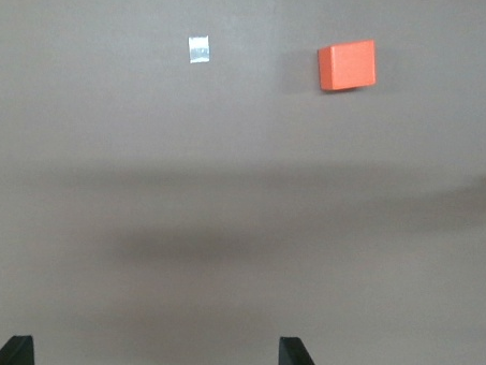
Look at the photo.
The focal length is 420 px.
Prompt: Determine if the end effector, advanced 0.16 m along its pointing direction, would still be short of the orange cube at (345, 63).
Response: yes

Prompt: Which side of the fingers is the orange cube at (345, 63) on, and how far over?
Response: Best guess: 20 cm right.

